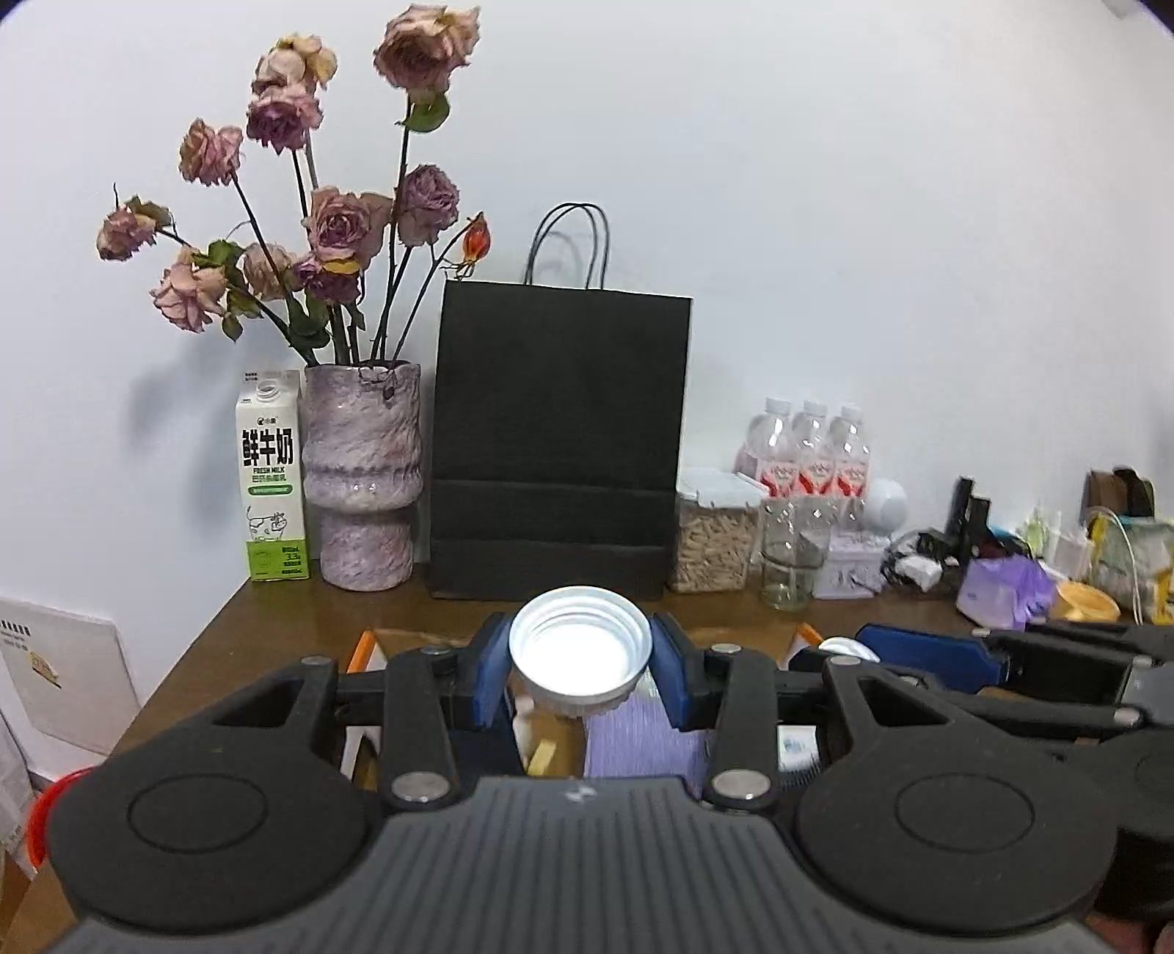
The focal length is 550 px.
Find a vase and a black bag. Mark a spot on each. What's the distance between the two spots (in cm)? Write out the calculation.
Vase: at (360, 415), depth ≈ 51.1 cm
Black bag: at (560, 389), depth ≈ 55.2 cm
Gap in the image plane ≈ 20.0 cm
Depth gap = 55.2 - 51.1 = 4.1 cm
Total distance = √(gap in the image plane² + depth gap²) = √(20.0² + 4.1²) = 20.4 cm
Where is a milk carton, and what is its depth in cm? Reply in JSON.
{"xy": [266, 409], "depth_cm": 52.0}
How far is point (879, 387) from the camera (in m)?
0.720
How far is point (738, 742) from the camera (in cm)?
7.0
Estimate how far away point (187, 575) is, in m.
0.647
